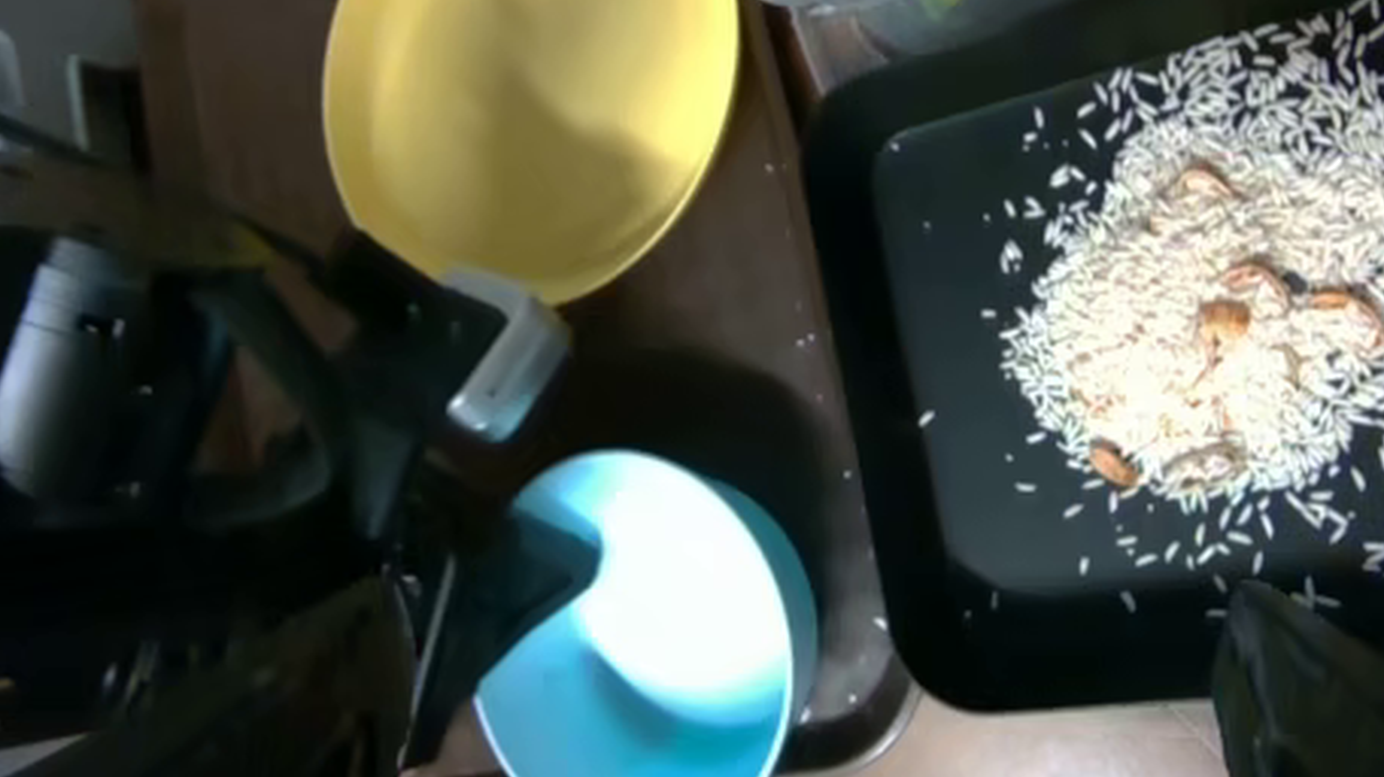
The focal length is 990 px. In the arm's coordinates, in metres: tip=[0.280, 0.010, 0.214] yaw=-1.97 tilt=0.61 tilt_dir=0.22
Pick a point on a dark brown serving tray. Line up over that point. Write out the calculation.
Dark brown serving tray: pixel (699, 380)
Where the gripper would land: (1079, 464)
Gap right in the picture ≈ -0.129 m
Gap up in the picture ≈ 0.024 m
Picture right, in the arm's axes = (cos(yaw), sin(yaw)) = (cos(-1.97), sin(-1.97)) = (-0.389, -0.921)
Picture up, in the arm's axes = (-sin(yaw), cos(yaw)) = (0.921, -0.389)
Move = gap right * picture right + gap up * picture up = -0.129 * (-0.389, -0.921) + 0.024 * (0.921, -0.389) = (0.072, 0.109) m
Target = tip + move = (0.280, 0.010) + (0.072, 0.109) = (0.352, 0.119) m
Distance to move = sqrt(0.072^2 + 0.109^2) = 0.131 m
Lined up before the move (within 0.02 m)? 0.131 >= 0.02, so no
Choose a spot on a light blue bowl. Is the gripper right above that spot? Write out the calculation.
Light blue bowl: pixel (644, 693)
Where the gripper would land: (1079, 464)
Gap right in the picture ≈ -0.144 m
Gap up in the picture ≈ -0.085 m
Picture right, in the arm's axes = (cos(yaw), sin(yaw)) = (cos(-1.97), sin(-1.97)) = (-0.389, -0.921)
Picture up, in the arm's axes = (-sin(yaw), cos(yaw)) = (0.921, -0.389)
Move = gap right * picture right + gap up * picture up = -0.144 * (-0.389, -0.921) + (-0.085) * (0.921, -0.389) = (-0.022, 0.166) m
Target = tip + move = (0.280, 0.010) + (-0.022, 0.166) = (0.258, 0.176) m
Distance to move = sqrt((-0.022)^2 + 0.166^2) = 0.167 m
Lined up (within 0.02 m)? 0.167 >= 0.02, so no
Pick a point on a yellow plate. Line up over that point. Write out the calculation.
Yellow plate: pixel (529, 56)
Where the gripper would land: (1079, 464)
Gap right in the picture ≈ -0.203 m
Gap up in the picture ≈ 0.148 m
Picture right, in the arm's axes = (cos(yaw), sin(yaw)) = (cos(-1.97), sin(-1.97)) = (-0.389, -0.921)
Picture up, in the arm's axes = (-sin(yaw), cos(yaw)) = (0.921, -0.389)
Move = gap right * picture right + gap up * picture up = -0.203 * (-0.389, -0.921) + 0.148 * (0.921, -0.389) = (0.215, 0.129) m
Target = tip + move = (0.280, 0.010) + (0.215, 0.129) = (0.495, 0.139) m
Distance to move = sqrt(0.215^2 + 0.129^2) = 0.251 m
Lined up before the move (within 0.02 m)? 0.251 >= 0.02, so no
